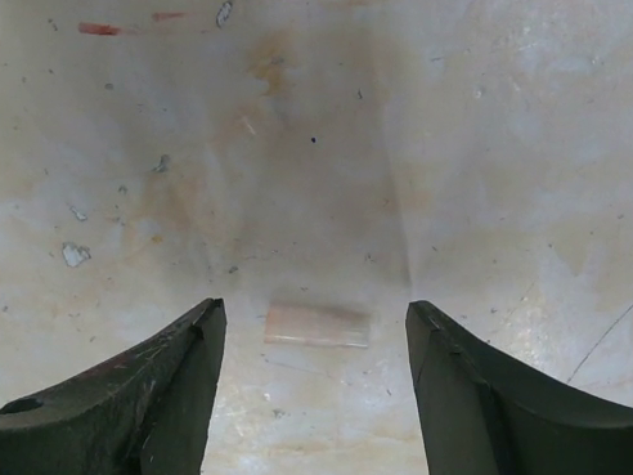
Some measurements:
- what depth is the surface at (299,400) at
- About 0.182 metres from the camera.
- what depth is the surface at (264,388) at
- About 0.180 metres from the camera.
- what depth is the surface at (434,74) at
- About 0.123 metres from the camera.
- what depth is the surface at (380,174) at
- About 0.136 metres from the camera.
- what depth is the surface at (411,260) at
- About 0.150 metres from the camera.
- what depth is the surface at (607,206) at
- About 0.138 metres from the camera.
